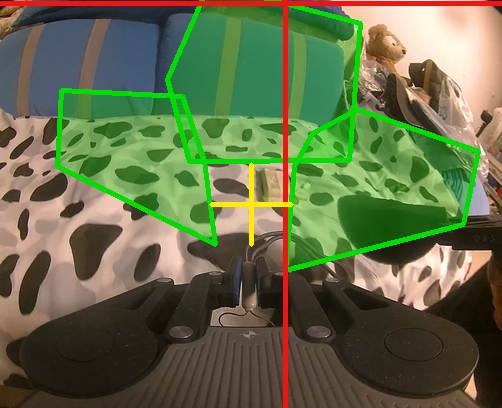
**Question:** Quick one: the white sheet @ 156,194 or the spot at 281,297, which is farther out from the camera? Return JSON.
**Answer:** {"estimate": "white sheet @ 156,194"}

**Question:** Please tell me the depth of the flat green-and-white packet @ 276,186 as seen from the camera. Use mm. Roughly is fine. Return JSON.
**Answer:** {"estimate_mm": 414}

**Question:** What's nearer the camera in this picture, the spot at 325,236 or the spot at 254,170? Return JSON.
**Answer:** {"estimate": "spot at 325,236"}

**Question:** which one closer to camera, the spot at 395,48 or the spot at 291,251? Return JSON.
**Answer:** {"estimate": "spot at 291,251"}

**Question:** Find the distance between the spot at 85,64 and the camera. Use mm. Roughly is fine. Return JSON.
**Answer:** {"estimate_mm": 400}

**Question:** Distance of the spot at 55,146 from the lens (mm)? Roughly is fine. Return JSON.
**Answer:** {"estimate_mm": 410}

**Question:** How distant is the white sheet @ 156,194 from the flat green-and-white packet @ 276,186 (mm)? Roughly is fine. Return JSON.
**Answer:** {"estimate_mm": 206}

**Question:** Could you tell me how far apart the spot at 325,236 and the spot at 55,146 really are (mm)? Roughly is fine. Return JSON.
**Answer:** {"estimate_mm": 633}

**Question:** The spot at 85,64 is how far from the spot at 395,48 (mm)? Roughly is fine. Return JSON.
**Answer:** {"estimate_mm": 1197}

